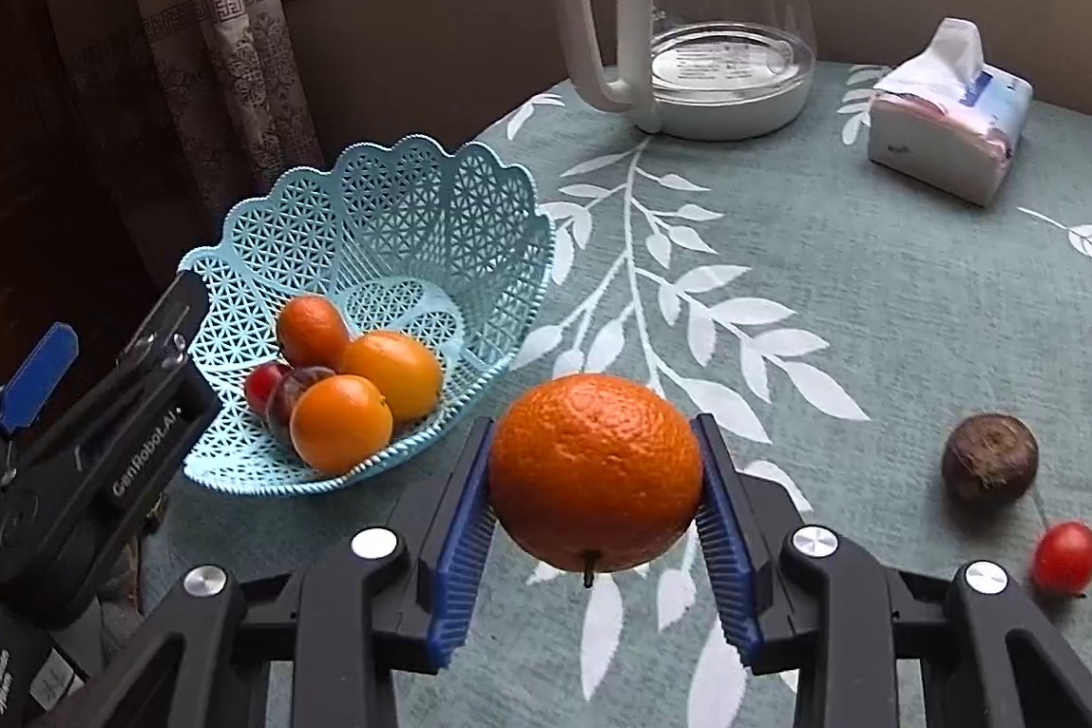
[request] Quick check: is the orange near (596, 473) too wide for fingers that open to 0.019 m?
[reply] Yes
[request] Relative to the camera, is the orange near (596, 473) closer or farther than the blue basket near (430, 198)?
[reply] Closer
[request] Which way across the photo must the blue basket near (430, 198) be dragged so that it reaches the orange near (596, 473)? Answer right or left.
[reply] Right
[request] On the screen, to get to the orange near (596, 473), which vertical direction does the blue basket near (430, 198) need to take?
[reply] Down
